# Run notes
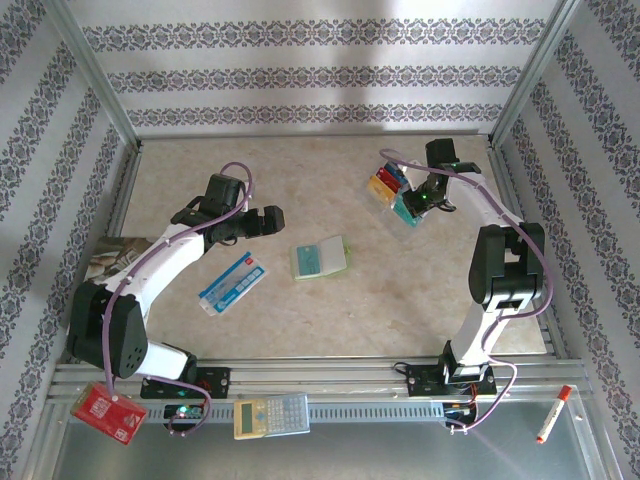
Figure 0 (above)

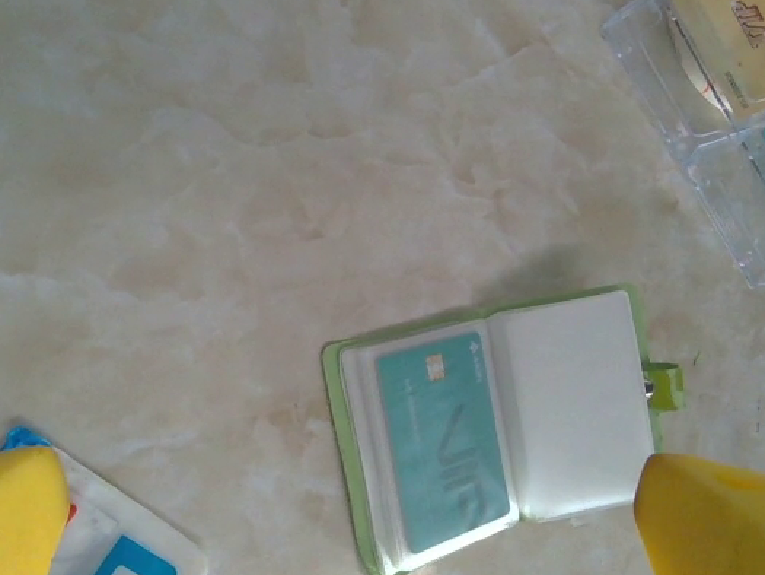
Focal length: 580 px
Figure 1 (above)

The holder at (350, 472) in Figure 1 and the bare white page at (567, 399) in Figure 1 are 10.6 cm apart.
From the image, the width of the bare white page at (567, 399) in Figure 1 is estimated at 6.8 cm.
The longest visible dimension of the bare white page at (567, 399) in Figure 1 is 9.6 cm.
